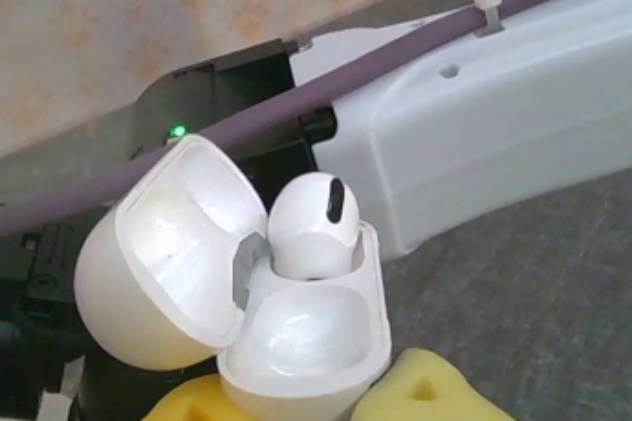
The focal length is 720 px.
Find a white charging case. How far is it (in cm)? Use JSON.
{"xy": [305, 370], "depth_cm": 8.4}
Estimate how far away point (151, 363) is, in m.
0.084
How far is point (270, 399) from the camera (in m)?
0.079
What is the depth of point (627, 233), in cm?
55.4
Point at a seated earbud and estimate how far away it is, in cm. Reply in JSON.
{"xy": [316, 222], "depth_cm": 10.9}
